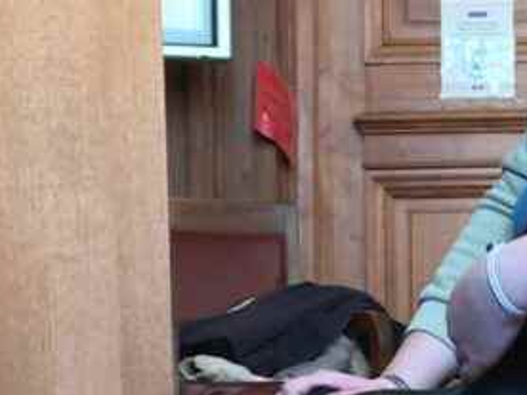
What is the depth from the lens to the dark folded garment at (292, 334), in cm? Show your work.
Opposite edges: (182, 359), (367, 293)
Actual span parallel to the image plane ≈ 34.8 cm
Apparent span = √((367 - 182)² + (359 - 293)²) = 196 px
Focal length ≈ 1710 px
Depth = focal length × actual span / apparent span = 1710 × 34.8 / 196 = 303.6 cm
